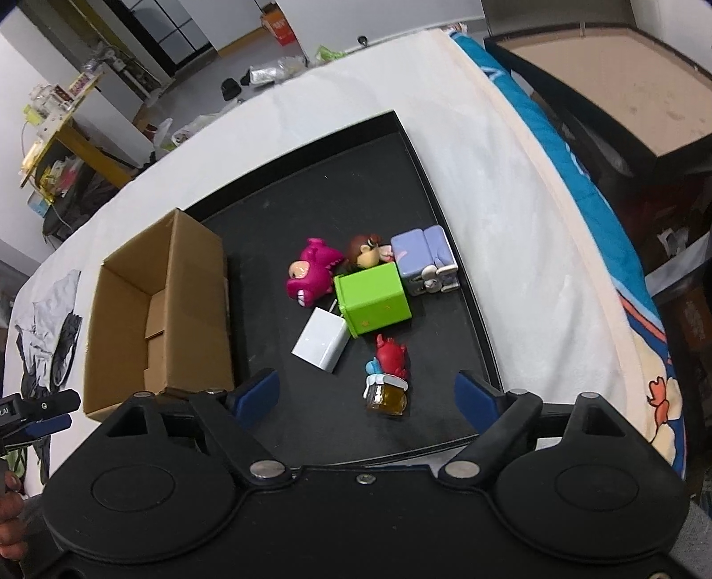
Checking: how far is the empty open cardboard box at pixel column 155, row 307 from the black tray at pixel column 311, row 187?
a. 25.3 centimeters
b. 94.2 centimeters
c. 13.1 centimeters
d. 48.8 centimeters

a. 25.3 centimeters

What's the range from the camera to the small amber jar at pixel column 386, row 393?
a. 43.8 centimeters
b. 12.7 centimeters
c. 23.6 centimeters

c. 23.6 centimeters

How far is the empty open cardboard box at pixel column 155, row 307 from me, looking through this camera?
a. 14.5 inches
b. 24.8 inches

a. 14.5 inches

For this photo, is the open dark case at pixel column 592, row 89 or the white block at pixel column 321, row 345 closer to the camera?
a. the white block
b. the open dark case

a. the white block

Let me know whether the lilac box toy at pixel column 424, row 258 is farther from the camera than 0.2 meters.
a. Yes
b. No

a. Yes

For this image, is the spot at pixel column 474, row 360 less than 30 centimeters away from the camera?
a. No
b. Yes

b. Yes

